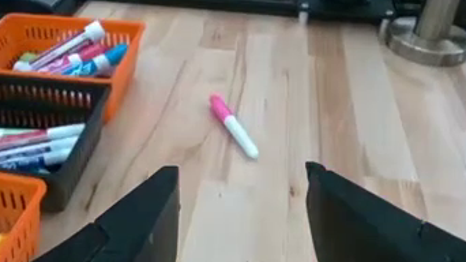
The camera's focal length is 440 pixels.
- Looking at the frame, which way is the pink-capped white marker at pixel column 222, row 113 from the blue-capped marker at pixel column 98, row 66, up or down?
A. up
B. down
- B
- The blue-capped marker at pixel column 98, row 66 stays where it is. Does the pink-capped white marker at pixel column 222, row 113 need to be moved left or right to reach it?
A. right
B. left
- B
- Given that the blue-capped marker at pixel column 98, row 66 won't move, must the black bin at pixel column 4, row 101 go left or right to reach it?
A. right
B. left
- A
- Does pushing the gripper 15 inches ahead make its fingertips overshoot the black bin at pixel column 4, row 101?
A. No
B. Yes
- B
